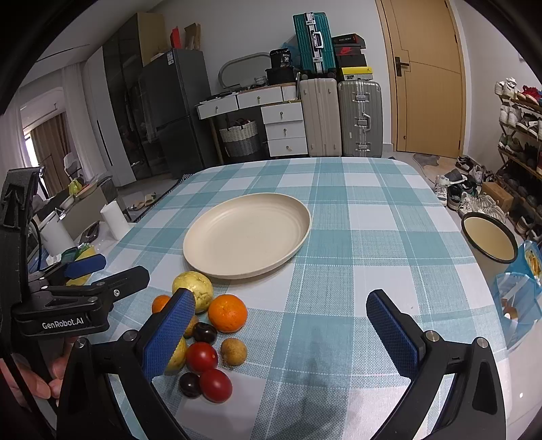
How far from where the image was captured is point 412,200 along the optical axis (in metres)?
0.34

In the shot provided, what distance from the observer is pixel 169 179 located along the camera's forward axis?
7.789 ft

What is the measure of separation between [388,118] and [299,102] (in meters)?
1.02

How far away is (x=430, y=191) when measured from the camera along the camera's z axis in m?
0.36

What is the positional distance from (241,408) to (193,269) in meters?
0.21

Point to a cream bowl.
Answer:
(490, 240)

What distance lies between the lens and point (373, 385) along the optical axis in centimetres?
13.1

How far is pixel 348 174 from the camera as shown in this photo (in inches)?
18.16

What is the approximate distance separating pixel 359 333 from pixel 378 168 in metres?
0.43

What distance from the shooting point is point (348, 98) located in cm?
132.2

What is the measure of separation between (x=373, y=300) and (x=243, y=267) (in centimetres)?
19.8

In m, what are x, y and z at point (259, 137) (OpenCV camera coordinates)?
(-0.207, -0.960, 1.904)

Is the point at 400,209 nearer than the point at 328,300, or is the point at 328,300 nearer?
the point at 328,300

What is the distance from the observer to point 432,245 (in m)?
0.24

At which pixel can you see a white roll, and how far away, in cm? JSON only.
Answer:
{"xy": [115, 220], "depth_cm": 55.6}

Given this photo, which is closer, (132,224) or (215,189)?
(215,189)

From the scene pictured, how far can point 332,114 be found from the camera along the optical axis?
145.4 centimetres

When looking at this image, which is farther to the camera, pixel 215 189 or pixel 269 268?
pixel 215 189

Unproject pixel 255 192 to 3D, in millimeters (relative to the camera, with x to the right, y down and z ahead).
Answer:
(-55, -93, 455)
